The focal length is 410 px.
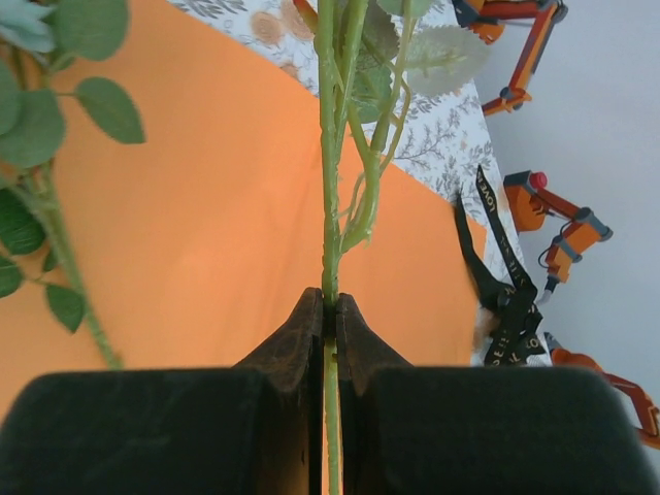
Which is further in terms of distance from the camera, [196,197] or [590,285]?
[590,285]

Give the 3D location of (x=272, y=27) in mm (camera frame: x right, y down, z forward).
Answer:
(-44, -184, 333)

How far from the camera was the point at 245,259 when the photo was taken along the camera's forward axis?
302 millimetres

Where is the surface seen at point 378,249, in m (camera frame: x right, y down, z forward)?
(0.051, 0.001, 0.392)

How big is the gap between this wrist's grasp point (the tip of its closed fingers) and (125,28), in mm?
161

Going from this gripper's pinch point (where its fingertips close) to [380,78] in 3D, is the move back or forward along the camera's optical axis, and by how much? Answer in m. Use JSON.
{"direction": "back", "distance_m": 0.024}

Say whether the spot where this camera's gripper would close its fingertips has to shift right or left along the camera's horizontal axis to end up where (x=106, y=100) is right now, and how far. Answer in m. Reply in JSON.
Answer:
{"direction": "left", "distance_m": 0.110}

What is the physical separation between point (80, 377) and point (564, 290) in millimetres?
709

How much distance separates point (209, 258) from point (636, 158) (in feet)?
1.73

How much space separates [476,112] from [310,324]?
0.50 meters

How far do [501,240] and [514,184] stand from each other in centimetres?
13.2

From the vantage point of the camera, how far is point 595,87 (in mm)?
499

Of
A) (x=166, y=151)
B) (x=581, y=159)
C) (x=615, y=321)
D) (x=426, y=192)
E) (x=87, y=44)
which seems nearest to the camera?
(x=87, y=44)

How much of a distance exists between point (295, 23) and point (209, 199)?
18.2 centimetres

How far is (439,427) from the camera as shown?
30mm

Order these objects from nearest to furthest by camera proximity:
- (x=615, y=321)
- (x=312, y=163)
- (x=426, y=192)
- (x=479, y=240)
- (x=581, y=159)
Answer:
(x=312, y=163)
(x=426, y=192)
(x=479, y=240)
(x=581, y=159)
(x=615, y=321)

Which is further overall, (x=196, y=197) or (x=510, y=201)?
(x=510, y=201)

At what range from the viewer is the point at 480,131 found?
0.52m

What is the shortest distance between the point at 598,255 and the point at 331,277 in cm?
57.7

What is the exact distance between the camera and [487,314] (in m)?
0.50

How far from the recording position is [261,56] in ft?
1.07

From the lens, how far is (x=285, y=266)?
323 millimetres

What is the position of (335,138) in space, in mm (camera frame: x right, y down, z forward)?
(3, -34, 126)

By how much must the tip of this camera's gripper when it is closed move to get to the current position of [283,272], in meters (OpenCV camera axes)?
(-0.035, 0.001, 0.172)

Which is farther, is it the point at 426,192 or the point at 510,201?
the point at 510,201

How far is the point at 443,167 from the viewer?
0.47 meters

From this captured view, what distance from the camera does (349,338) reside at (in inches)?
3.78
